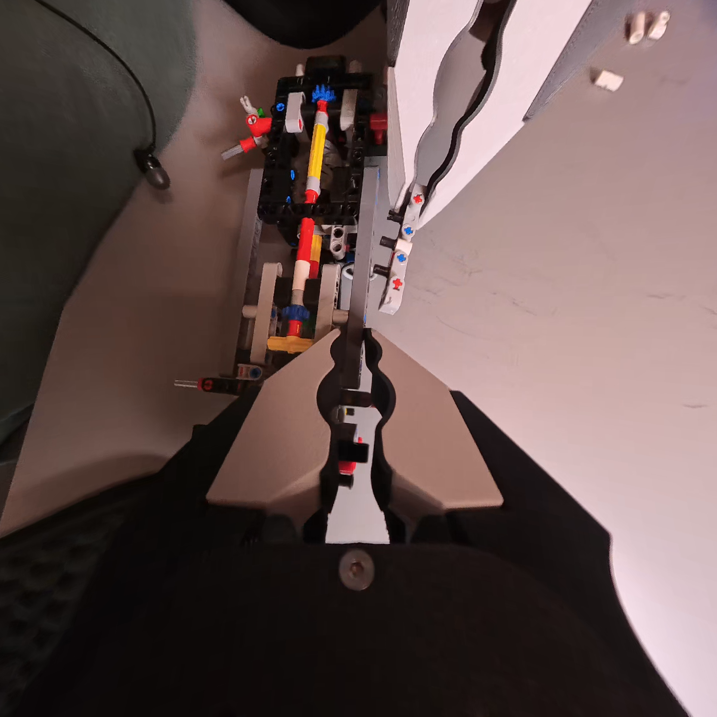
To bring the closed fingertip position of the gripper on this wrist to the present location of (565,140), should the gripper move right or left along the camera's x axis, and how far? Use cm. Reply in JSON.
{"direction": "right", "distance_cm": 15.3}

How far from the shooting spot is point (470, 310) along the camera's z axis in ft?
0.687

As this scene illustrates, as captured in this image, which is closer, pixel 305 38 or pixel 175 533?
pixel 175 533

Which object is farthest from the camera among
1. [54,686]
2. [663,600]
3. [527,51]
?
[663,600]

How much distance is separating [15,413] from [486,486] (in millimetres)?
279

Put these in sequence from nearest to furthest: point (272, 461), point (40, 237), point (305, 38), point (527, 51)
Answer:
point (272, 461), point (527, 51), point (40, 237), point (305, 38)

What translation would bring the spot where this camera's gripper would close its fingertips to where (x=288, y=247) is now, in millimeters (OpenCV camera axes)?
(-47, -60, 47)

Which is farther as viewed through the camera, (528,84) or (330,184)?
(330,184)

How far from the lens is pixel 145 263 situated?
8.17 inches

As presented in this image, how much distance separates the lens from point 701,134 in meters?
0.225

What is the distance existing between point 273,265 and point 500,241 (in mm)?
160

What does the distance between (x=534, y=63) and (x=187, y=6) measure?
9.87 inches

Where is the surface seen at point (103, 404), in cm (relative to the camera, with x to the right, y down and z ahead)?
(-16.7, 3.0, 19.7)

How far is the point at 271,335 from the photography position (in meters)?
0.157

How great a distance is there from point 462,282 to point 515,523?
0.179 meters

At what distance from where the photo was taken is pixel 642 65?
23.0cm

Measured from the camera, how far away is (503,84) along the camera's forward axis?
0.124m

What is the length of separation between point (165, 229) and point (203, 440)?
19.8 cm

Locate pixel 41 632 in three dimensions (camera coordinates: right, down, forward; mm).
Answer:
(-174, 151, 165)

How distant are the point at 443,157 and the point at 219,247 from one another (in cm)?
17.3

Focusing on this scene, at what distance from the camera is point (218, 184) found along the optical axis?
0.702 feet

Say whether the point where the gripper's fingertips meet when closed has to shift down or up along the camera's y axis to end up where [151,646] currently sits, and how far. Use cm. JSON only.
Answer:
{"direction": "down", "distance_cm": 5.4}

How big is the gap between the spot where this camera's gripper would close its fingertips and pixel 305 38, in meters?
0.231

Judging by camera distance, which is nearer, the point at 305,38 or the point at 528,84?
the point at 528,84

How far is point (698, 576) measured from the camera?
19.5 cm

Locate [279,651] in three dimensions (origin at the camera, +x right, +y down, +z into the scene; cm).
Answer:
(-1.1, 4.0, 4.1)

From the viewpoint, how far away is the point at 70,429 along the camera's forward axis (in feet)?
0.640
